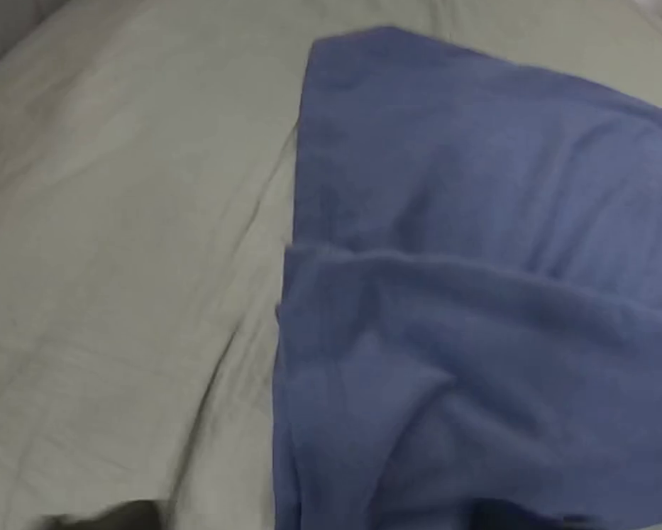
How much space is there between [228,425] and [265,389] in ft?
0.07

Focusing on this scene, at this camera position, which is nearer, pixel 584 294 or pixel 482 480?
pixel 482 480

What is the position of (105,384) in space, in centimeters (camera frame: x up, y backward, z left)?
(-4.8, -14.8, 9.6)

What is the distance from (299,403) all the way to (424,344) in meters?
0.06

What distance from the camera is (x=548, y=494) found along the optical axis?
0.14 m

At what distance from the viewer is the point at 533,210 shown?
214 mm

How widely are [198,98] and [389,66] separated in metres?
0.15

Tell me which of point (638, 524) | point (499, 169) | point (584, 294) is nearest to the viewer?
point (638, 524)

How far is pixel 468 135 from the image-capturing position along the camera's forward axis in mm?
249

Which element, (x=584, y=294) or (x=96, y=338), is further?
(x=584, y=294)

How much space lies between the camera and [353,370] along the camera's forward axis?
163 mm

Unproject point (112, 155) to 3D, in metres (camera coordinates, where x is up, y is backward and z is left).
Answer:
(0.077, -0.235, 0.140)

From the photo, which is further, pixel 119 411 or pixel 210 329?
pixel 210 329

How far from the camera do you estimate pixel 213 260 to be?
0.19 m

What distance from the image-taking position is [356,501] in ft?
0.43

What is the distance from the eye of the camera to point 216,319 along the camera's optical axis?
0.17m

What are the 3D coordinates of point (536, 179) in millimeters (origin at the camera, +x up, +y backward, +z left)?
(57, -229, -126)

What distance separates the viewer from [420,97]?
0.905 feet

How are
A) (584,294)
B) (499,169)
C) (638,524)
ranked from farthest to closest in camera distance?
(499,169)
(584,294)
(638,524)

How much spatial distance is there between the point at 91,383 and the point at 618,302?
10.32 inches

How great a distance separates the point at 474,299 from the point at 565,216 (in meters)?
0.09

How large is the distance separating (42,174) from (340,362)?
0.23 metres

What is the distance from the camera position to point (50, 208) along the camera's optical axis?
0.681ft
